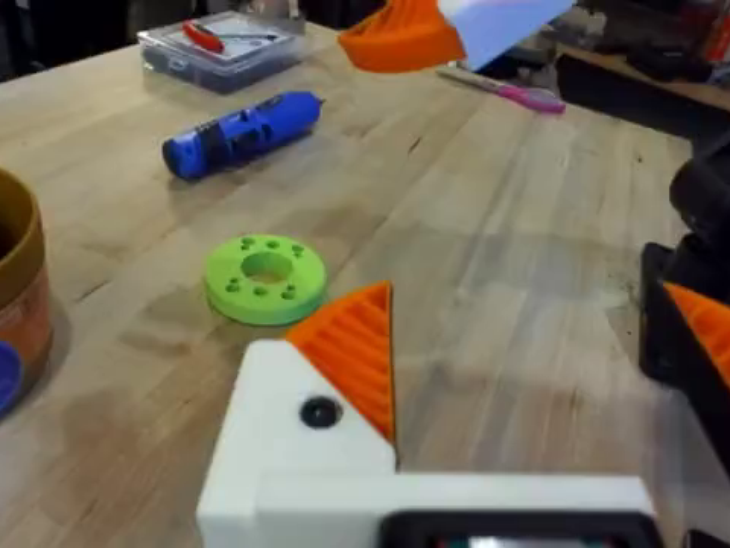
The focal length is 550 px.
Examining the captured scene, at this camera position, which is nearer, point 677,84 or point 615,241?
point 615,241

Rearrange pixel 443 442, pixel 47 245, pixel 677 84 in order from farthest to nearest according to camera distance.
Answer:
1. pixel 677 84
2. pixel 47 245
3. pixel 443 442

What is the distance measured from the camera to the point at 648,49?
1566mm

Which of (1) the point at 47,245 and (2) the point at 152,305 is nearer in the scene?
(2) the point at 152,305

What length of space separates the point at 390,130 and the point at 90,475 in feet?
1.717

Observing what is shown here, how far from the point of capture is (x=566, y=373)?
403 millimetres

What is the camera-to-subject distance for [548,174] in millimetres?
672

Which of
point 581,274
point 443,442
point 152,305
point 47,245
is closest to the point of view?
point 443,442

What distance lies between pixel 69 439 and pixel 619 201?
0.598 m

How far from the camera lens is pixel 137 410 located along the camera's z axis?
325 mm

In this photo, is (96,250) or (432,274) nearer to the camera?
(96,250)

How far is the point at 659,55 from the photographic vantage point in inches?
61.13

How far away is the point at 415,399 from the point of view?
36.3 centimetres

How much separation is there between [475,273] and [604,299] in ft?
0.388

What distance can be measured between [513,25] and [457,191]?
0.361 metres

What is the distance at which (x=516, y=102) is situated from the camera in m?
0.854

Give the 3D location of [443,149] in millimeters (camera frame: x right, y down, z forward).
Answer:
(96, -151, 673)

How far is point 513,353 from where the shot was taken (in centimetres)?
41.1

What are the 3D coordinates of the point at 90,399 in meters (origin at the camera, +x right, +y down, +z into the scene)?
(-0.157, 0.072, 0.326)

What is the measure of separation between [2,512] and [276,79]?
0.614 meters

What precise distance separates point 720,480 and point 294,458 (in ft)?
1.176

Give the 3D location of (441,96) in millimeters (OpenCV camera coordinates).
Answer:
(115, -263, 820)

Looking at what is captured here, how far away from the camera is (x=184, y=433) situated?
1.042ft
